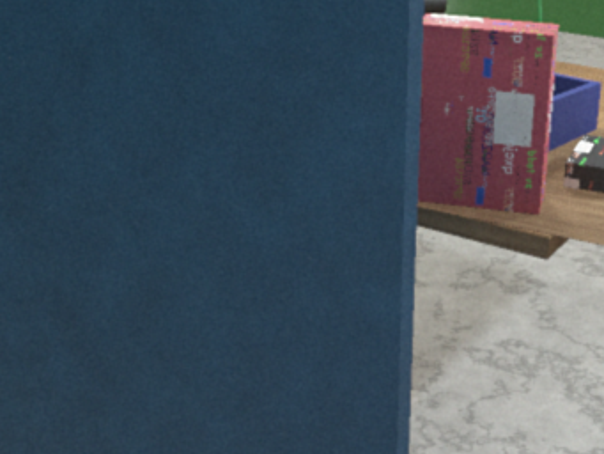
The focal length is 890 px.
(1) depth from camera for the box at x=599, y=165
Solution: Around 107.5 centimetres.
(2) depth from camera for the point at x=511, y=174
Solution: Around 101.3 centimetres.
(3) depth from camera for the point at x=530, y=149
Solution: Around 99.4 centimetres.
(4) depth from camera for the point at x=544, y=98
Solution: Around 96.5 centimetres.
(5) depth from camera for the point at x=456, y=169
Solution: Around 103.4 centimetres.
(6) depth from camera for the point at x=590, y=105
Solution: Around 128.9 centimetres.
